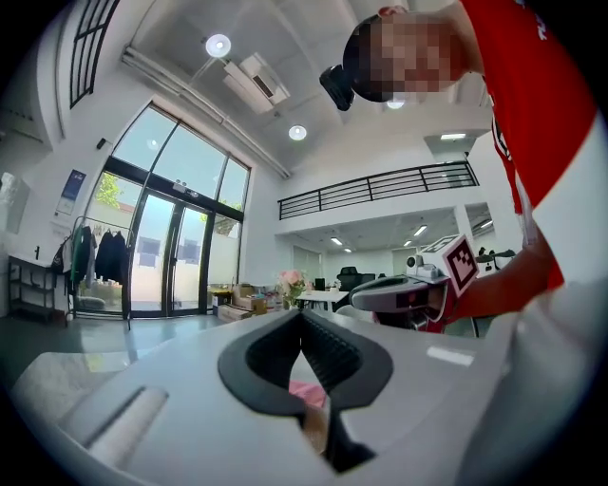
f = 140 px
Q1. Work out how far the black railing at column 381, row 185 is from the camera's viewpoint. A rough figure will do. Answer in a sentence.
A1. The z-distance from the camera to the black railing at column 381, row 185 is 3.6m.

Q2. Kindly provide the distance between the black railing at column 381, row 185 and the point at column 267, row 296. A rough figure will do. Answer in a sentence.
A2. distance from the black railing at column 381, row 185 to the point at column 267, row 296 is roughly 4.3m

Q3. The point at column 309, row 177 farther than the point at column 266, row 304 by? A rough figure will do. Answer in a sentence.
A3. Relative to the point at column 266, row 304, the point at column 309, row 177 is further back by 1.8m.

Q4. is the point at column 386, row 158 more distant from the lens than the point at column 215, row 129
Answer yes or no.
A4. Yes

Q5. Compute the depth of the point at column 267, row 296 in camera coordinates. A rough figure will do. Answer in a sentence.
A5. The point at column 267, row 296 has a depth from the camera of 3.3m.

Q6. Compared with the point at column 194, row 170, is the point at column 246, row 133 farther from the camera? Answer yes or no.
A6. Yes

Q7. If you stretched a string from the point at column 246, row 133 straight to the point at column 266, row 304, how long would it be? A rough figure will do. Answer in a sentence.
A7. As the crow flies, the point at column 246, row 133 to the point at column 266, row 304 is 4.7m.

